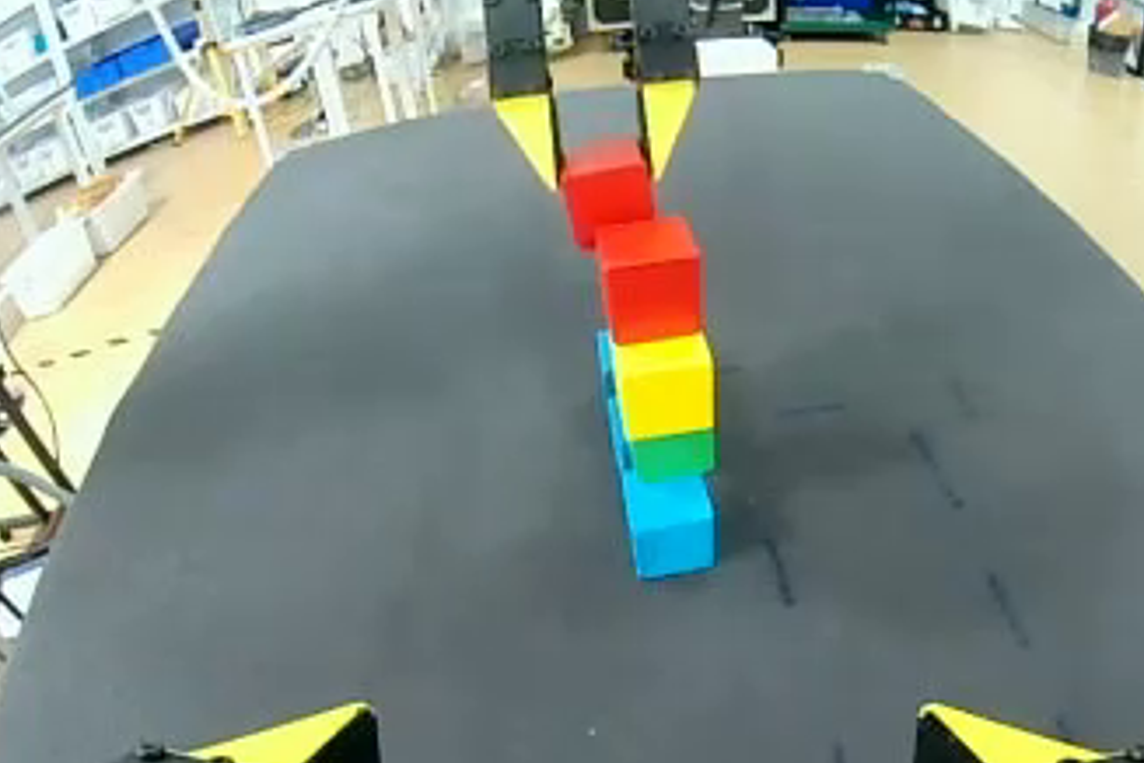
How far back from the lens is the red cube near (645, 257)? In inches, please.
Answer: 8.7 in
Am I right that the yellow cube near (662, 376) is wider than 3 in? Reply YES or NO.
Answer: NO
Width of the red cube near (645, 257) please. In inches, please.
Answer: 1.2 in
i need the depth for the yellow cube near (662, 376)
In inches, please.
Answer: 9.2 in
